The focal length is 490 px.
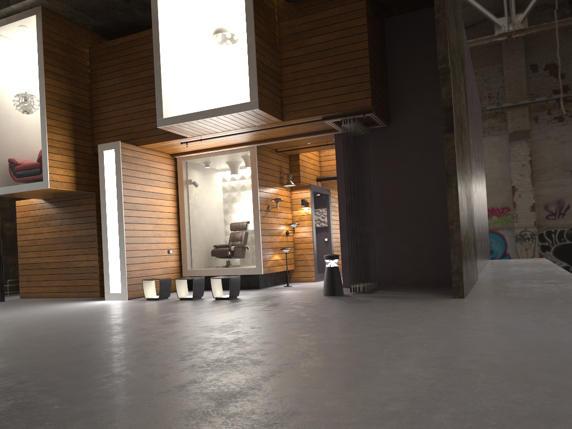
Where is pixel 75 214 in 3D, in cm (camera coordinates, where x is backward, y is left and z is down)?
(-1073, 457, -53)

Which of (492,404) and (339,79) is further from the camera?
(339,79)

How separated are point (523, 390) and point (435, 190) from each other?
22.0 ft

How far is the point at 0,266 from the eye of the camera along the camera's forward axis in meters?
10.8

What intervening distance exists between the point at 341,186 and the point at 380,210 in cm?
93

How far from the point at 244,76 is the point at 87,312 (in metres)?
5.41

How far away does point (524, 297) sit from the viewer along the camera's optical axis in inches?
263

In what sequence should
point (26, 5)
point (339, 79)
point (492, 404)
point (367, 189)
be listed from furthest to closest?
1. point (26, 5)
2. point (367, 189)
3. point (339, 79)
4. point (492, 404)

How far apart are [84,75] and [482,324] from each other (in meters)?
9.35

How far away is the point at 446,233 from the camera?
8.92 meters

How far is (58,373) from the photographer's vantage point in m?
3.63

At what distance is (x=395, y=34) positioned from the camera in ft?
30.4

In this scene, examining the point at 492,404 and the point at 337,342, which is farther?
the point at 337,342

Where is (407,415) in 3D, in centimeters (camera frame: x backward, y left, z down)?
(-237, -58, 84)

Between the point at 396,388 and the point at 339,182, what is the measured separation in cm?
721

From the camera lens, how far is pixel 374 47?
8.47 metres

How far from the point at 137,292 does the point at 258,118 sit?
4.22 metres

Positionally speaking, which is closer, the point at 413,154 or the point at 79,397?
the point at 79,397

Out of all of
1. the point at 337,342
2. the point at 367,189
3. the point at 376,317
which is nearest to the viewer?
the point at 337,342

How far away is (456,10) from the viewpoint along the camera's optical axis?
8559 mm

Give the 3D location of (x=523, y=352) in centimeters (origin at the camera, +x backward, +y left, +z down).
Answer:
(-353, -170, 81)

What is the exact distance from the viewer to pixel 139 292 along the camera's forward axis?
388 inches

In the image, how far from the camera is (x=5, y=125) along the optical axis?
10.3 metres
